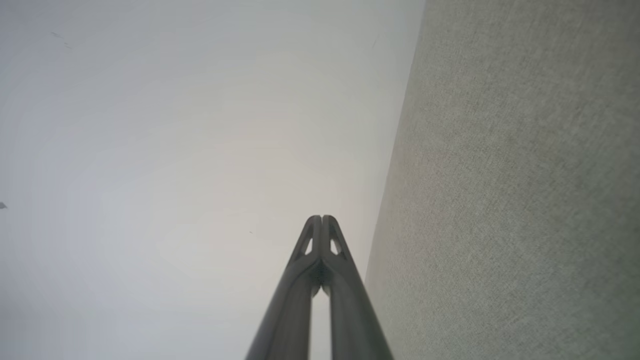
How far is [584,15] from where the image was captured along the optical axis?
102 millimetres

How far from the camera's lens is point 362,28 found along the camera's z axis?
453 millimetres

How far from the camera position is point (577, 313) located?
10.7cm

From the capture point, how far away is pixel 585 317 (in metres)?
0.104

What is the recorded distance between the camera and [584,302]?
10.4 cm

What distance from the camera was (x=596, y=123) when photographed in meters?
0.101
